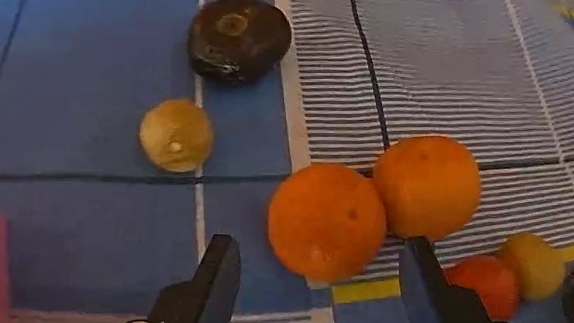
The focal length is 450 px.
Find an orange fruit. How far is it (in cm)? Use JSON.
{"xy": [324, 224], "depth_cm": 13.6}
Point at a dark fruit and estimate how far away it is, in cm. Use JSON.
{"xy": [239, 36], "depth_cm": 17.8}
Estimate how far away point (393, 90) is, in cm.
20.3
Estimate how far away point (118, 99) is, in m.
0.174
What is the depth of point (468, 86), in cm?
21.4
